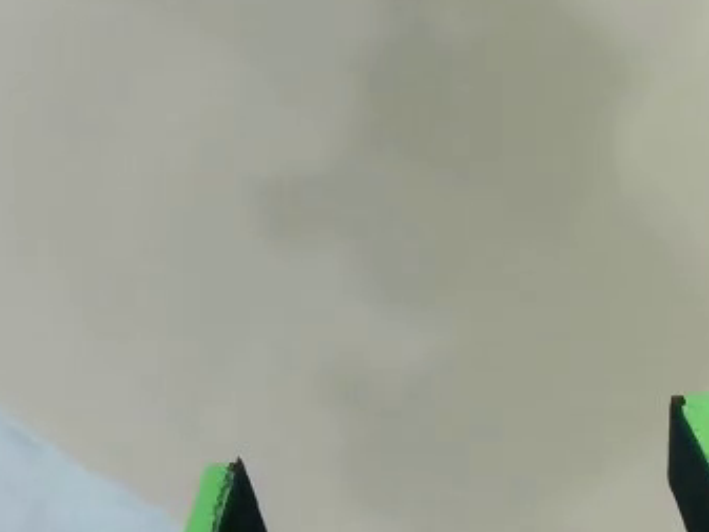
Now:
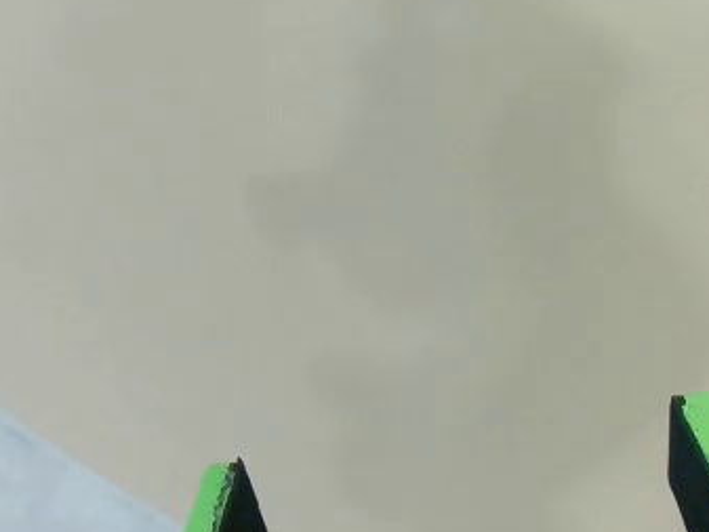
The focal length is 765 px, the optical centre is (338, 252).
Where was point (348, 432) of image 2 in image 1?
[347, 433]
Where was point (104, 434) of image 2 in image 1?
[102, 434]
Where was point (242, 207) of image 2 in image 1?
[242, 207]
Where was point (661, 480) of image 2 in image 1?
[661, 481]
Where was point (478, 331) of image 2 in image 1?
[478, 332]
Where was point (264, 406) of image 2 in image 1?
[262, 407]
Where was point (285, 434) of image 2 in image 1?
[283, 435]
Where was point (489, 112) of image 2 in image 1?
[489, 112]
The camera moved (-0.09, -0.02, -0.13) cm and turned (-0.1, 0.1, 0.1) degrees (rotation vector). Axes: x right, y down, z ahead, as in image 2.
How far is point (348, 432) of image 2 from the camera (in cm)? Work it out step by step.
Same point in image 1: (347, 433)
Lens distortion: small
Without the rotation = (347, 433) rotated by (0.1, -0.1, -0.1) degrees = (346, 432)
Parallax in x = 346 − 348 = -2 px, too small to triangulate
Depth ≈ 40.8 cm
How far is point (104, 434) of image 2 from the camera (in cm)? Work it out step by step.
Same point in image 1: (102, 434)
Lens distortion: too large to triangulate
Depth ≈ 43.6 cm
